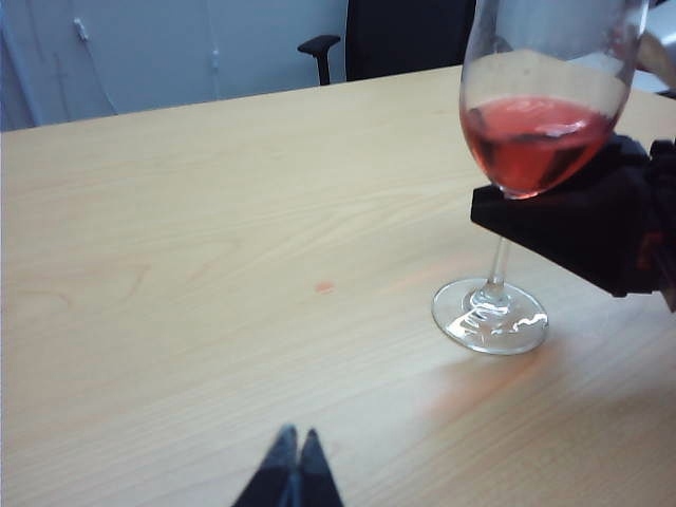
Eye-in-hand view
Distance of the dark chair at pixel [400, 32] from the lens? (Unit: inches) About 72.6 inches.
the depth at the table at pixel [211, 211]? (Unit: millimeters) About 438 millimeters.
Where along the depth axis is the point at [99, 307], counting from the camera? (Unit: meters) About 0.328 meters.
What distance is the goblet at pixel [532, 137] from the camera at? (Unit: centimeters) About 20.0 centimeters.
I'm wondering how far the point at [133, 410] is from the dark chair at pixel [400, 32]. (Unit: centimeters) About 186.8 centimeters.
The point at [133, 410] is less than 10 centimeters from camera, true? No.
